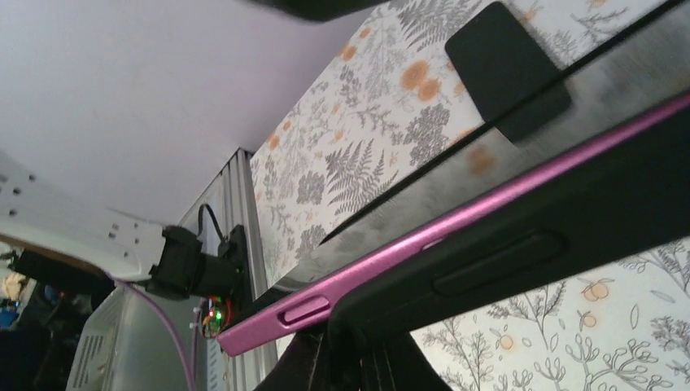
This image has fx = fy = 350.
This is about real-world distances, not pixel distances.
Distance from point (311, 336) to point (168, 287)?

The distance is about 426 mm.

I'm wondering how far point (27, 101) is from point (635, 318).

It comes to 822 mm.

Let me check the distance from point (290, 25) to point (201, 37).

Approximately 150 mm.

